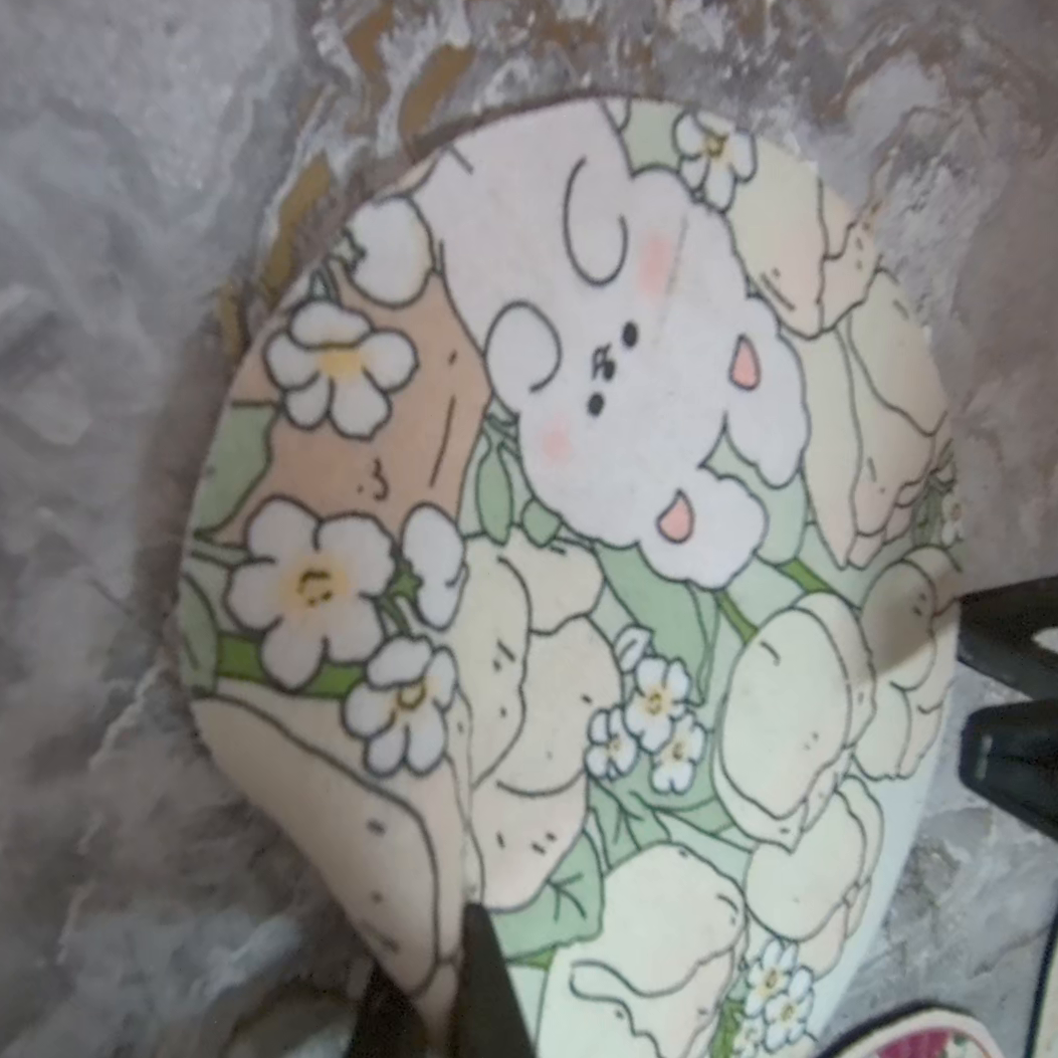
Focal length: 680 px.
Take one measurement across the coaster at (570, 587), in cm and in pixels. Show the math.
Actual size ≈ 12.5 cm
Opposite edges: (437, 1038), (726, 122)
Apparent size = √((726 - 437)² + (1038 - 122)²) = 961 px
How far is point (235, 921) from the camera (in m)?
0.09
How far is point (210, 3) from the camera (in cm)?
7.1
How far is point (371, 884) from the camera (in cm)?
8.0
